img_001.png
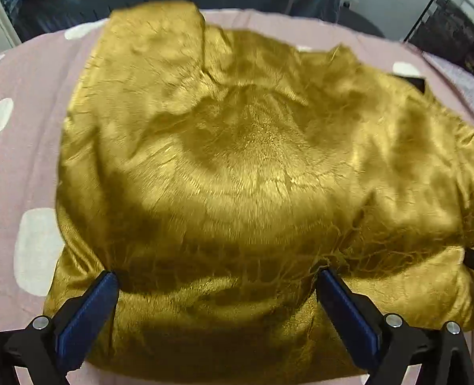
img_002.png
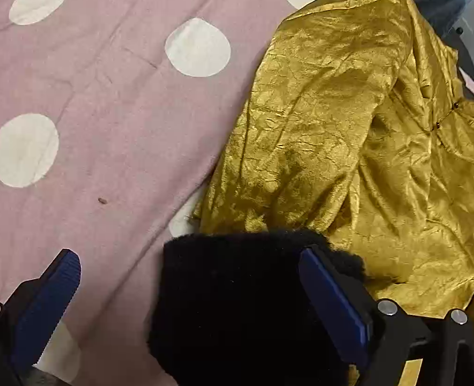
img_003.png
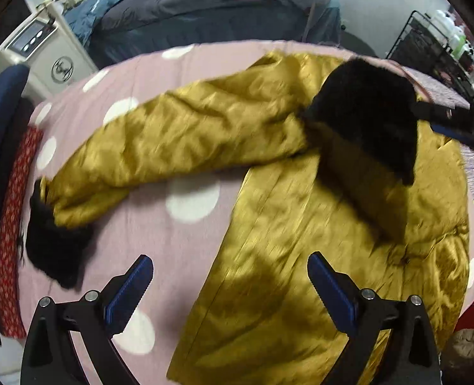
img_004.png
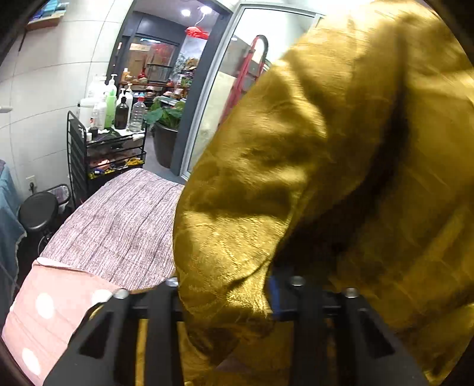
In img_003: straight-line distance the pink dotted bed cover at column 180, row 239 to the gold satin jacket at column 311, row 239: 145 millimetres
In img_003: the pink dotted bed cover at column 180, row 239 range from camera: 214 millimetres
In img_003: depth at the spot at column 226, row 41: 696 millimetres
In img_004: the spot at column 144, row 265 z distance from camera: 384 millimetres
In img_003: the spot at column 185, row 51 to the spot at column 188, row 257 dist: 357 millimetres
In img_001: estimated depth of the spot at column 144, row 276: 119 millimetres
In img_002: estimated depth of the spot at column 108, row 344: 237 millimetres
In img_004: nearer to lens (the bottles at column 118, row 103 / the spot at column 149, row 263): the spot at column 149, row 263
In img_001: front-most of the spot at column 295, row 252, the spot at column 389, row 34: the spot at column 295, row 252
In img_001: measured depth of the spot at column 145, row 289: 120 millimetres
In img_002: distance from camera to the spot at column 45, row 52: 247 millimetres
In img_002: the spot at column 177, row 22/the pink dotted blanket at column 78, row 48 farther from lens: the spot at column 177, row 22
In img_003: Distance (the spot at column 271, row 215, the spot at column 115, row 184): 174 millimetres
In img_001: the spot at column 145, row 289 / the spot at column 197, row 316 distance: 33 millimetres
